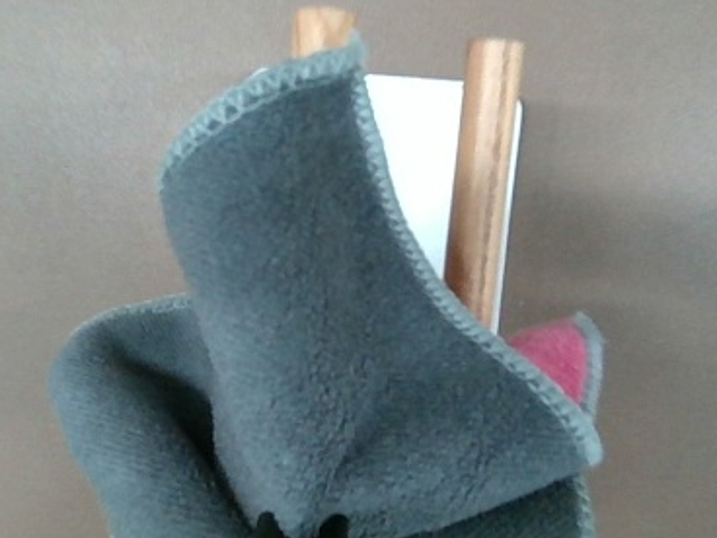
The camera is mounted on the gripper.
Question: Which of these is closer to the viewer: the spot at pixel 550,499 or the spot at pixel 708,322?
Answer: the spot at pixel 550,499

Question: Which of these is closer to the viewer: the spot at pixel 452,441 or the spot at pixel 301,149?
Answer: the spot at pixel 301,149

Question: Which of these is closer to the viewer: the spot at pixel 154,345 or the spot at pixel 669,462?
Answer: the spot at pixel 154,345

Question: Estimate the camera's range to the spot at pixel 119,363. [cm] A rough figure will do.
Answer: 18 cm

